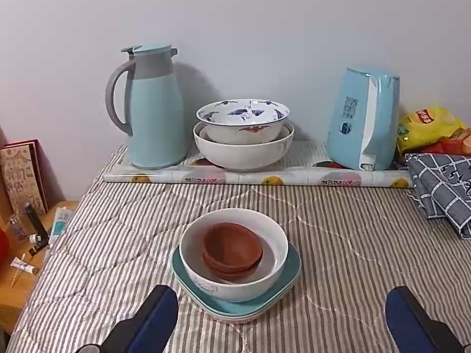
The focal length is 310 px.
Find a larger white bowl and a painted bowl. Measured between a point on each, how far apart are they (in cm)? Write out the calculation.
Larger white bowl: at (263, 278), depth ≈ 33.5 cm
Painted bowl: at (255, 116), depth ≈ 64.6 cm
Gap in the image plane ≈ 28.0 cm
Depth gap = 64.6 - 33.5 = 31.1 cm
Total distance = sqrt(gap in the image plane^2 + depth gap^2) = sqrt(28.0^2 + 31.1^2) = 41.8 cm
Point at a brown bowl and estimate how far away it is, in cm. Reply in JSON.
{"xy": [232, 249], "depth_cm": 36.2}
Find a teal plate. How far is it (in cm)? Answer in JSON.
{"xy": [232, 312], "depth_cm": 31.5}
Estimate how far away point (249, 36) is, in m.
0.574
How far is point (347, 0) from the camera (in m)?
0.535
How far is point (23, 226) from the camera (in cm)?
59.3
